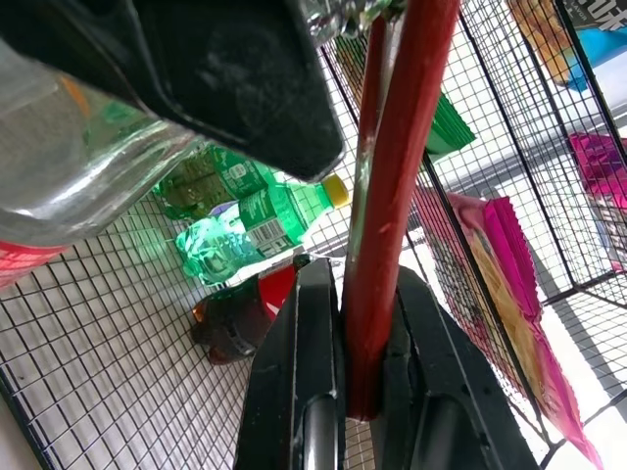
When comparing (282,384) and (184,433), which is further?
(184,433)

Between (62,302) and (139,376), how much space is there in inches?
2.48

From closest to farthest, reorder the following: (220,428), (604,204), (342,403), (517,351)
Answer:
(342,403), (517,351), (220,428), (604,204)

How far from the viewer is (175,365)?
267 millimetres

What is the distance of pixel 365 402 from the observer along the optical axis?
6.7 cm

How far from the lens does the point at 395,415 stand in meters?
0.060

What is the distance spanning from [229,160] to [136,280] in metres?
0.125

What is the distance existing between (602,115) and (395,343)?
31.4 cm

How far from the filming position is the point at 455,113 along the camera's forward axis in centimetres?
20.0

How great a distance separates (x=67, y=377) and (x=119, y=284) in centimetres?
7.7

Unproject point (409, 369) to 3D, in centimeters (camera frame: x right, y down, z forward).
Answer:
(1.6, 2.2, 6.3)

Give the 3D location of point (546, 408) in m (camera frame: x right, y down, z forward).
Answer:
(0.130, 0.097, 0.212)

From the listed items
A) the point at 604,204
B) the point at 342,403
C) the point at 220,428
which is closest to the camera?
the point at 342,403

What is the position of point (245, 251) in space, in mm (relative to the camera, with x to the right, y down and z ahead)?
(-55, 15, 330)

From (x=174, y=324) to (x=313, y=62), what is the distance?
27.6cm

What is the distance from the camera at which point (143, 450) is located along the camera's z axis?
0.660 ft

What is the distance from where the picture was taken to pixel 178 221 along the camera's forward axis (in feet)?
1.200

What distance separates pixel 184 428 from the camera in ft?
0.798

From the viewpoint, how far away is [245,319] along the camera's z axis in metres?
0.295

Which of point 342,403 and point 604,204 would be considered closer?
point 342,403

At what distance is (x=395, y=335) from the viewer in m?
0.068

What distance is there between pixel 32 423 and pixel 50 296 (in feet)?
0.202
